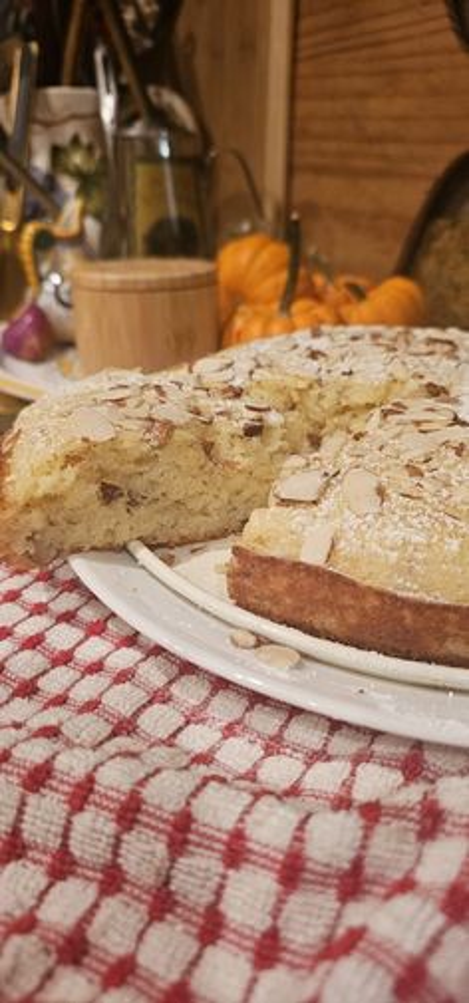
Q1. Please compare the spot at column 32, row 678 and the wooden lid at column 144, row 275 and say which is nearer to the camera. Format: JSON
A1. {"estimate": "spot at column 32, row 678"}

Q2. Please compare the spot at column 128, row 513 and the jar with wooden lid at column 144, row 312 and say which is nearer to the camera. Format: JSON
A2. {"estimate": "spot at column 128, row 513"}

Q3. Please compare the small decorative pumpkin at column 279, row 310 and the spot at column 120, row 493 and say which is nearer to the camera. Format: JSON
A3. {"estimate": "spot at column 120, row 493"}

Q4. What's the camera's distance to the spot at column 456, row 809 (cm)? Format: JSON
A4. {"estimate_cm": 57}

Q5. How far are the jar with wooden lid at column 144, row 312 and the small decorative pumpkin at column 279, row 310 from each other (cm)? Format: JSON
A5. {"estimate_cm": 10}

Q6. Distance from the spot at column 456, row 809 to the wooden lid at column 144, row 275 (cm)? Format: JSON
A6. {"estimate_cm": 45}

